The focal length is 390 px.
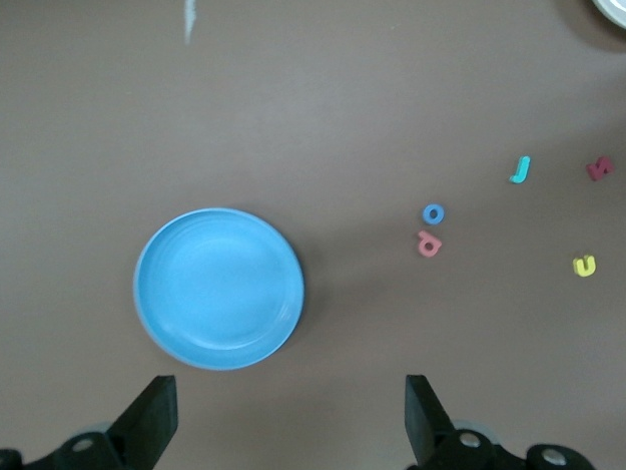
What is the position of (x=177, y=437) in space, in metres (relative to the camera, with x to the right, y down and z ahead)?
(-0.179, 0.267, 0.509)

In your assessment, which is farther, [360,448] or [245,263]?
[360,448]

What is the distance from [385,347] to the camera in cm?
50.0

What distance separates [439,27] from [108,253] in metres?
0.472

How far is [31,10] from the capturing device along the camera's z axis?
427 millimetres

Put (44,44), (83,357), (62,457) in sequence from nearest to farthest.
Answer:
(62,457)
(44,44)
(83,357)

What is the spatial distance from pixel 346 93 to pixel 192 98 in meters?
0.177

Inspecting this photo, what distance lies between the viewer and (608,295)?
1.638 ft

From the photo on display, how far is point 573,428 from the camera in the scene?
1.727 ft

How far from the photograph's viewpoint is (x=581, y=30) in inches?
17.59

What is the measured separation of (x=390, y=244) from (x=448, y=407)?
240 mm

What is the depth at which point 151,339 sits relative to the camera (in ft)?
1.606

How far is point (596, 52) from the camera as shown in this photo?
0.451 metres

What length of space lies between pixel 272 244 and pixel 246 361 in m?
0.148

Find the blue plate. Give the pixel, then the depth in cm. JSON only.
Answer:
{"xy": [218, 289], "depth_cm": 47.6}

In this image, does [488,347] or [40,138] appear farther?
[488,347]

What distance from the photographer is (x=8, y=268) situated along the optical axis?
469 mm

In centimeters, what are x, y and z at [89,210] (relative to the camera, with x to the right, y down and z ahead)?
(-26.6, -2.9, 46.2)
